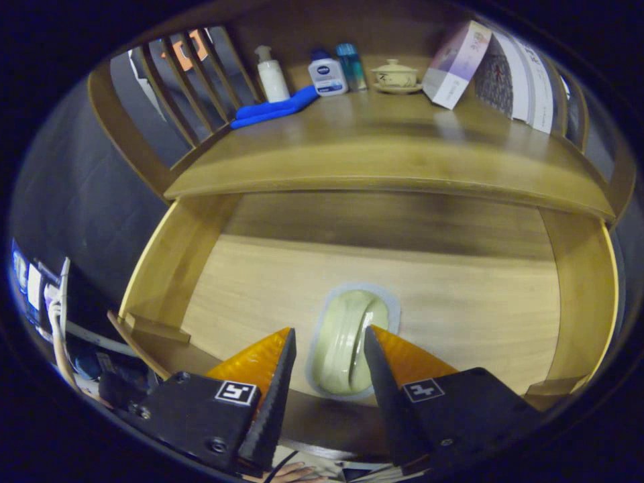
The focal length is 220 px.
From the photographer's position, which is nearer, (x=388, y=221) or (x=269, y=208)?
(x=388, y=221)

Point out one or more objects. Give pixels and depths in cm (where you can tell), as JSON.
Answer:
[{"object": "pulled-out drawer", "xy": [573, 296]}, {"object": "pale green packet", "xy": [347, 339], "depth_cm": 17.9}, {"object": "blue cloth", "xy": [274, 110], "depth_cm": 29.2}, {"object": "small lidded bowl", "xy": [395, 74]}, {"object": "white pump bottle", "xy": [272, 76]}, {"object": "leaning box", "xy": [455, 64]}]

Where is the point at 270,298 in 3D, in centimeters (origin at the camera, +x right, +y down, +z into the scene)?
(-6.1, 7.7, 24.2)

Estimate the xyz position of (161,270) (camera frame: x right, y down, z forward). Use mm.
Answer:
(-218, 44, 228)

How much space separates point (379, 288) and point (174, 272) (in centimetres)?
27.1

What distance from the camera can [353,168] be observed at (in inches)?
5.84

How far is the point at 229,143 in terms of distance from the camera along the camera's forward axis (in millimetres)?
277

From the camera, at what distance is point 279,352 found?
0.338ft

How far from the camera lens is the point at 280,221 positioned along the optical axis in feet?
1.005

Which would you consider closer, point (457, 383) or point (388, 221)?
point (457, 383)

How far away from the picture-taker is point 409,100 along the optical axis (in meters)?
0.238

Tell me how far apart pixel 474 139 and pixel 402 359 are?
0.219 meters

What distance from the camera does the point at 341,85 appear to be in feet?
0.985

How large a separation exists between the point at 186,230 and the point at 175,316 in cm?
14.8

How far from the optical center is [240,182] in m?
0.182

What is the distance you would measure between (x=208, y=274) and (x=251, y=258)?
0.257 feet

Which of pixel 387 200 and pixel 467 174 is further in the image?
pixel 387 200

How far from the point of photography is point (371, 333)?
0.124m
